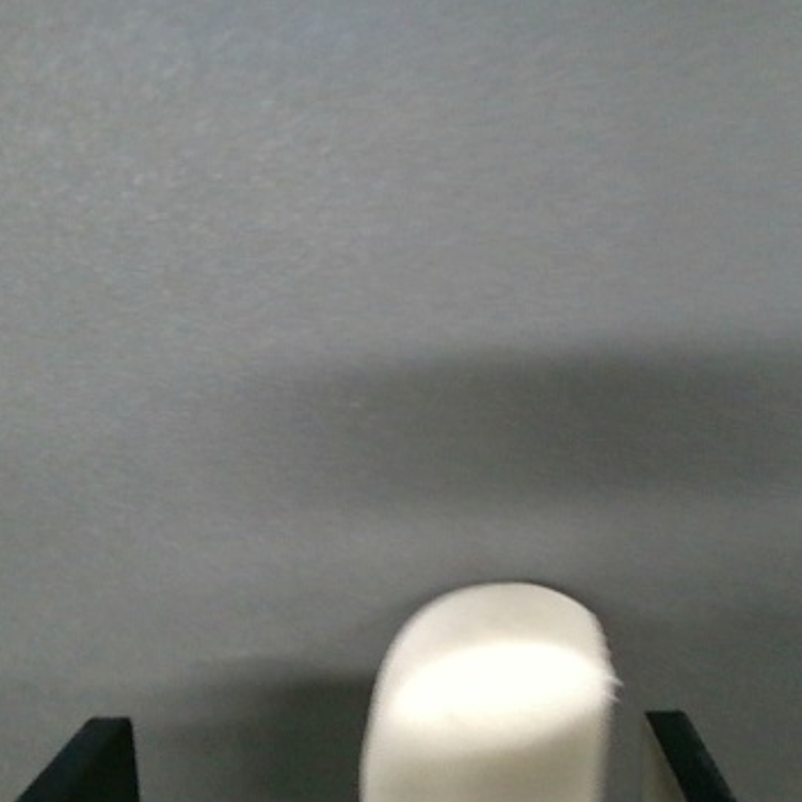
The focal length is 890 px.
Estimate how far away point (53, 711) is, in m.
0.181
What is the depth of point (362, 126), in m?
0.161
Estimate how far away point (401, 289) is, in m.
0.166
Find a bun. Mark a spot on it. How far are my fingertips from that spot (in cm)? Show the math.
Where the fingertips would meet: at (392, 774), depth: about 16.4 cm
Bun: at (485, 798), depth: about 15.6 cm
Ahead = object depth - fingertip depth = 15.6 - 16.4 = -0.8 cm
Right of the fingertips: about 1.7 cm
Down from the fingertips: about 0.1 cm
Straight-line distance = sqrt(ahead^2 + right^2 + down^2) = sqrt((-0.8)^2 + 1.7^2 + 0.1^2) = 1.9 cm
